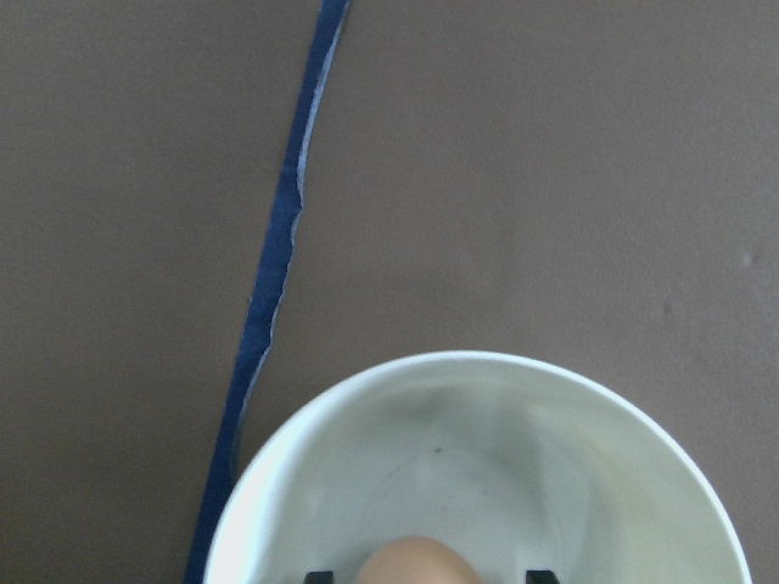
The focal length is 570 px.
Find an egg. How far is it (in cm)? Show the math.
Pixel: (409, 560)
Opposite edges: (366, 560), (464, 560)
Size in the image = 464 - 366 = 98 px
Physical size ≈ 2.9 cm
Depth = focal length * physical size / size in the image = 570 * 2.9 / 98 = 16.9 cm
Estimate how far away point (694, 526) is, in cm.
13.3
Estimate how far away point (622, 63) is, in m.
0.18
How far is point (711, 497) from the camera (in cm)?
12.5
